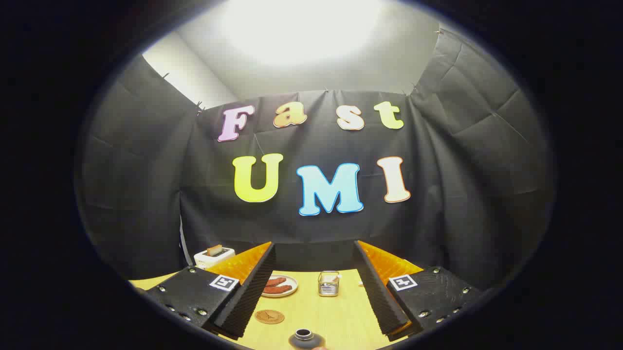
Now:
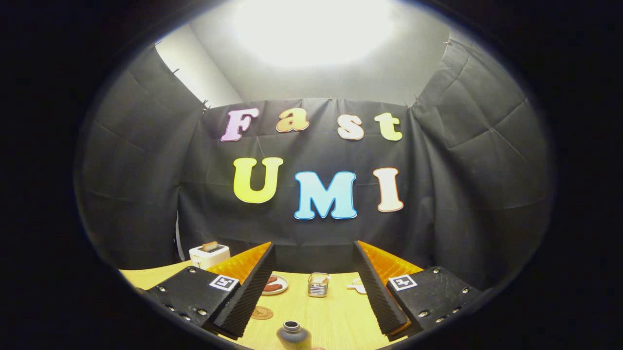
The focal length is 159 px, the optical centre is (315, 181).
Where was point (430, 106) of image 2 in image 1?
[430, 93]
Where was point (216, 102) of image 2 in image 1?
[210, 103]
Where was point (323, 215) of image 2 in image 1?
[328, 209]
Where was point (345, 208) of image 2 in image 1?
[351, 201]
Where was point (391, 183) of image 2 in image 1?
[396, 173]
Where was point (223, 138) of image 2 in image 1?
[220, 138]
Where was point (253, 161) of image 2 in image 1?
[252, 159]
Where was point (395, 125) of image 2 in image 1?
[395, 113]
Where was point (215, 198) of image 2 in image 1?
[217, 200]
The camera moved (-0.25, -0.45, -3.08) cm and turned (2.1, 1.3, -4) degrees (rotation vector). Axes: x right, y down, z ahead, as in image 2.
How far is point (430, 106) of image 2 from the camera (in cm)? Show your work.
Same point in image 1: (430, 93)
Lens distortion: too large to triangulate
Depth ≈ 74.6 cm
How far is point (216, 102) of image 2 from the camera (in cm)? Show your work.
Same point in image 1: (210, 103)
Lens distortion: too large to triangulate
Depth ≈ 186.0 cm
